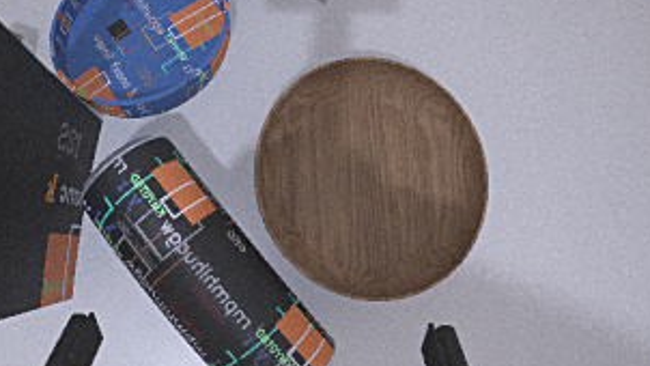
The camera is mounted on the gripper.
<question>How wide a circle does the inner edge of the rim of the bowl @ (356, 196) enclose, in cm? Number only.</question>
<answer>12</answer>
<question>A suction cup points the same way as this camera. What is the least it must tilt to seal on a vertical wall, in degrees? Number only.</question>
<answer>75</answer>
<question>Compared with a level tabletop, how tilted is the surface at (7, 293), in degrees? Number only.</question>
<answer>90</answer>
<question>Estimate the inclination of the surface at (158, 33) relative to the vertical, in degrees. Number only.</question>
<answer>90</answer>
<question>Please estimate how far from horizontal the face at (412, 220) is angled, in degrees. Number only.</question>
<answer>0</answer>
